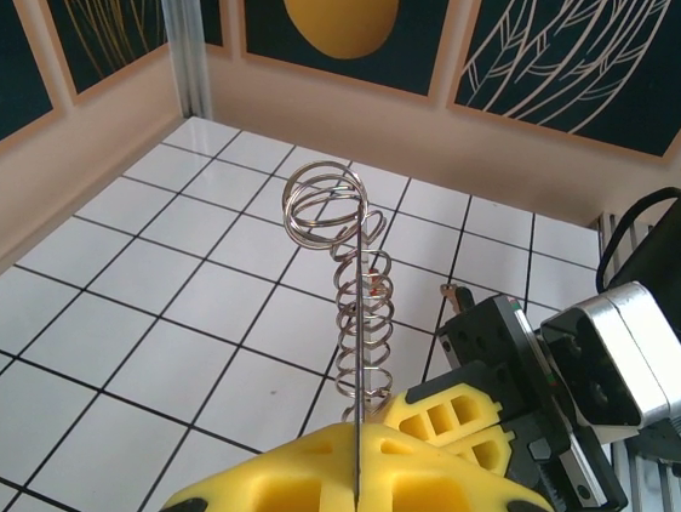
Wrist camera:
Find out if the spot at (373, 107) is farther than 20 inches from the camera

yes

What distance separates the spot at (252, 318) from the camera? [inches] Reply in plain English.

It's about 21.7 inches away.

Which is closer: the spot at (611, 74), the spot at (290, 121)? Reply in plain English.

The spot at (611, 74) is closer to the camera.

Give me the depth of the spot at (195, 334). [inches] Reply in plain English.

It's 20.8 inches away.

how far away is the spot at (21, 252) from the camera in this shot
[inches] Reply in plain English.

Roughly 23.2 inches.

Is the separation between the spot at (667, 382) and the camera under 13 inches?

yes

I'd like to know the distance between the spot at (290, 121) and the spot at (667, 382). [inches] Reply in plain English.

My estimate is 31.1 inches.

